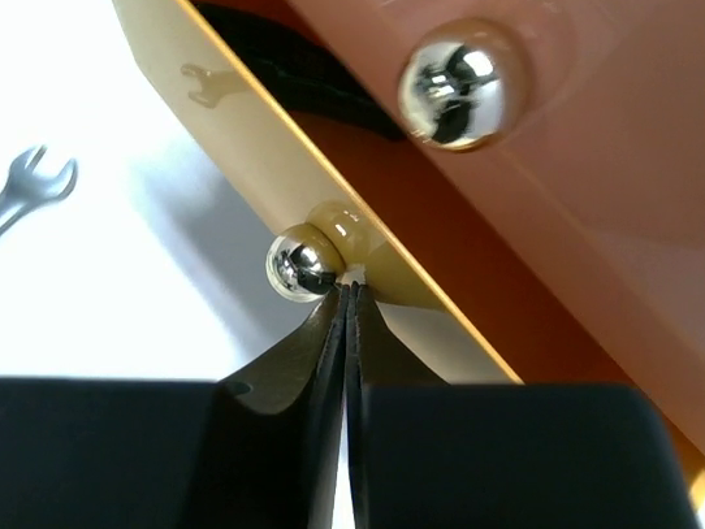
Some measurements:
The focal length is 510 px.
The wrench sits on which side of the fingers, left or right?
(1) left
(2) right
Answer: 1
